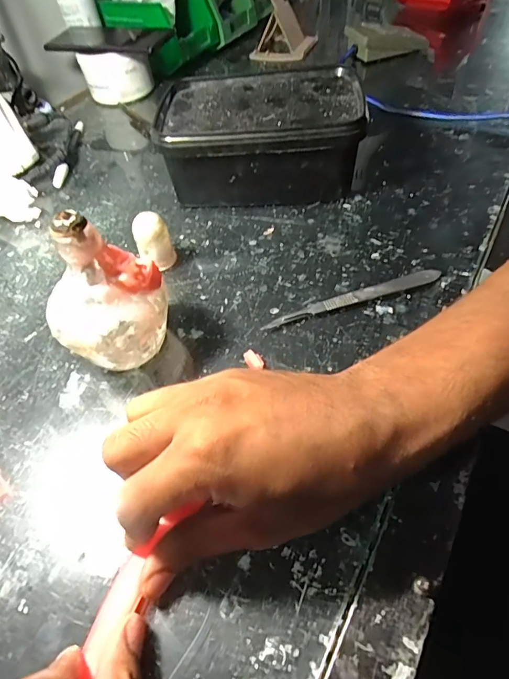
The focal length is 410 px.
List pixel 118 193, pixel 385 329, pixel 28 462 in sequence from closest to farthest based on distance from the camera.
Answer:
pixel 28 462, pixel 385 329, pixel 118 193

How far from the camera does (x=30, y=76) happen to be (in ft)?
1.963

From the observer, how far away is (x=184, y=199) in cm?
40.3

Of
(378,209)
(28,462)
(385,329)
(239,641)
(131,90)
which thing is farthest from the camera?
(131,90)

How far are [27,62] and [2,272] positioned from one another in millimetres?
416

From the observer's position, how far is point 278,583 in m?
0.197

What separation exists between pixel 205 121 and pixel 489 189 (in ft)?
0.866

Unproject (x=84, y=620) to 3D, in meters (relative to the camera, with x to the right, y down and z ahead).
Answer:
(-0.081, 0.133, 0.196)

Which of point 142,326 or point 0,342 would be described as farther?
point 0,342

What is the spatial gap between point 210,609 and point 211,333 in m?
0.170

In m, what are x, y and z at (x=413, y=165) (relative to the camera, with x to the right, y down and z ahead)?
(0.160, -0.174, 0.414)

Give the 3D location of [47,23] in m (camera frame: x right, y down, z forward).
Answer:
(-0.297, -0.452, 0.593)

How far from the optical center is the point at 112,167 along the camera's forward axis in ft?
1.550

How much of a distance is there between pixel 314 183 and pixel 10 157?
0.333m

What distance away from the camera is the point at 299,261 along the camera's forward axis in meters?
0.342

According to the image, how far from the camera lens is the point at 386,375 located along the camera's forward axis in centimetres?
19.9

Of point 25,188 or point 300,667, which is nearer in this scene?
point 300,667

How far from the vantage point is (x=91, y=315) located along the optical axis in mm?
242

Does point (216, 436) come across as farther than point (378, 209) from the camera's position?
No

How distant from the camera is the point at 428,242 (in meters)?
0.338

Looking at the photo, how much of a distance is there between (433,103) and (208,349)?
17.31 inches

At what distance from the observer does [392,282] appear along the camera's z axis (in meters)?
0.312

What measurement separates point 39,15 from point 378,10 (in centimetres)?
94.6
